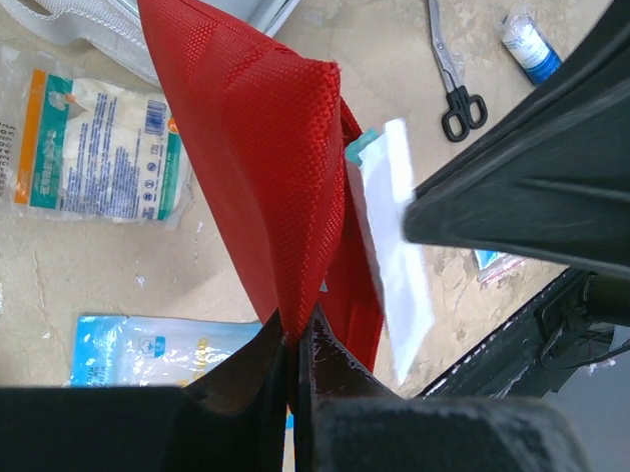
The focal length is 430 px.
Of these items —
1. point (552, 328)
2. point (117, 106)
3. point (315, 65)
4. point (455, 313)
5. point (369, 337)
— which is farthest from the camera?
point (552, 328)

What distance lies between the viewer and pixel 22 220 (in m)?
0.262

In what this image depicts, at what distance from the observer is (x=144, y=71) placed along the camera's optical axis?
0.265 m

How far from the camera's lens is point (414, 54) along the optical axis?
39.9 centimetres

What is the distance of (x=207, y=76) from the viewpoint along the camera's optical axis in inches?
3.86

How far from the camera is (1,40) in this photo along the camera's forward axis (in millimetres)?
251

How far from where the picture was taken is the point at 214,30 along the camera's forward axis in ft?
0.360

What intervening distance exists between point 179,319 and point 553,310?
0.427m

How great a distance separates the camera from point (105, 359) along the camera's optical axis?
283 mm

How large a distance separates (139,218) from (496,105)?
375mm

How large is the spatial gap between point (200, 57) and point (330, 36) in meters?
0.282

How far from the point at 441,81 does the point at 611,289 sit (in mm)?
325

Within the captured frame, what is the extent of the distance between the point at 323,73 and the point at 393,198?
59 mm

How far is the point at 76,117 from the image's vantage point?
0.267 m

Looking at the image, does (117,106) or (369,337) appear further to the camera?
(117,106)

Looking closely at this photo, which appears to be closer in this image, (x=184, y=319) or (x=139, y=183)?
(x=139, y=183)

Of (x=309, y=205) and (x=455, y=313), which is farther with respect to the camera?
(x=455, y=313)

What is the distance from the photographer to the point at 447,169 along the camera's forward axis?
0.133 m

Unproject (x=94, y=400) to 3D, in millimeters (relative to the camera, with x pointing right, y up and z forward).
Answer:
(-18, -13, 35)

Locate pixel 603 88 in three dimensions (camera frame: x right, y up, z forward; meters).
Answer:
(0.075, 0.038, 0.109)

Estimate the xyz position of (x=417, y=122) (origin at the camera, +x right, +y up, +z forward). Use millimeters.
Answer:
(97, 107, 404)

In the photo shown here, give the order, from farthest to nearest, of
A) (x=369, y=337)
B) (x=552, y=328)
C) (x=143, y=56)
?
1. (x=552, y=328)
2. (x=143, y=56)
3. (x=369, y=337)

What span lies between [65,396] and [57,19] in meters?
0.252
